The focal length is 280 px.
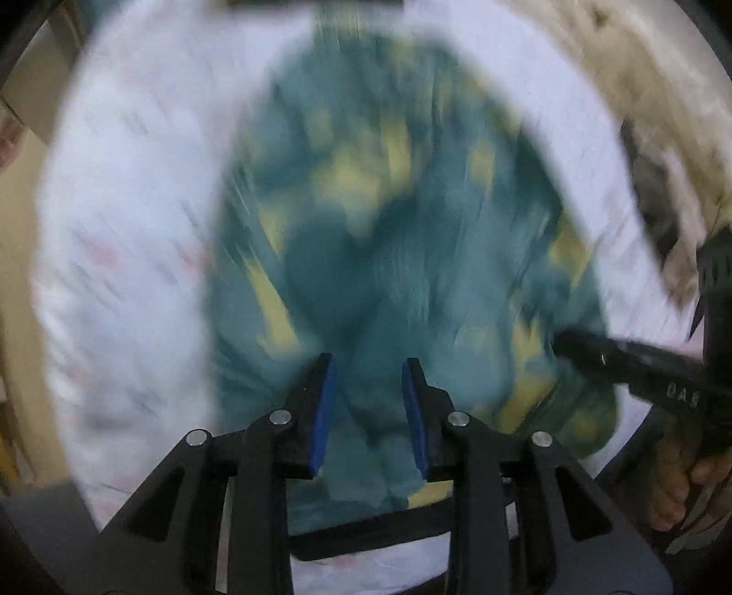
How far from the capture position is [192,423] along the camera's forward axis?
12.1cm

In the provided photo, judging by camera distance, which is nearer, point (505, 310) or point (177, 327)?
point (177, 327)

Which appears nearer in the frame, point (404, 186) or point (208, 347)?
point (208, 347)

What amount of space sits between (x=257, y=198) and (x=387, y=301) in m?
0.09

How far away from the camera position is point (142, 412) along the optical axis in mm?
114

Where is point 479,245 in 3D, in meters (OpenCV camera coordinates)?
(0.070, -0.030, 0.165)

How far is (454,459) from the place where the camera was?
0.218ft

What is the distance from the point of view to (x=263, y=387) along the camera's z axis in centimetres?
12.8

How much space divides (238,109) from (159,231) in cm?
10.3

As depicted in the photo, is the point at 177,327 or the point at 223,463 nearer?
the point at 223,463

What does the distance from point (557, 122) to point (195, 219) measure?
400 mm

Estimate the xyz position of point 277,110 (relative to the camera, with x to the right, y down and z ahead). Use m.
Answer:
(-0.061, -0.125, 0.157)

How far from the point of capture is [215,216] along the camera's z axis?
0.14 metres

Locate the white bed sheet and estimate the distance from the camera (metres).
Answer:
(128,256), 0.122 metres

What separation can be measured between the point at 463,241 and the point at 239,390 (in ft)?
0.50

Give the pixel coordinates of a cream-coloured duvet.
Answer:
(649, 92)

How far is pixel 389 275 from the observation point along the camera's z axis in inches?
5.83

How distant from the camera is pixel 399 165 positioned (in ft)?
0.53

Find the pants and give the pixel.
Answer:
(389, 238)

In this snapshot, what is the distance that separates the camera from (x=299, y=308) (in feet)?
0.45
